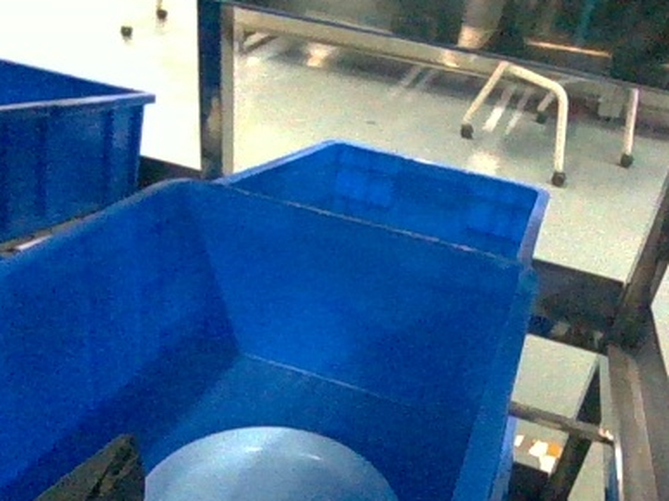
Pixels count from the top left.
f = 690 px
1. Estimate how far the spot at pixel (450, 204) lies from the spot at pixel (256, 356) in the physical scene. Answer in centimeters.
46.2 cm
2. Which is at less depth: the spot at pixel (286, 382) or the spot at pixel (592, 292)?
The spot at pixel (286, 382) is closer.
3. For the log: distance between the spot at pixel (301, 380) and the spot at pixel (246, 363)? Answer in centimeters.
My estimate is 5.7 cm.
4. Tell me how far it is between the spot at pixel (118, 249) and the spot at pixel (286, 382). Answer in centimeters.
About 19.8 cm.
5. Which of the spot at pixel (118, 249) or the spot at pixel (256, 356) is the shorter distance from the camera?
That would be the spot at pixel (118, 249).
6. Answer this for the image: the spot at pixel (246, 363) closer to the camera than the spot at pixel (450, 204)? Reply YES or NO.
YES
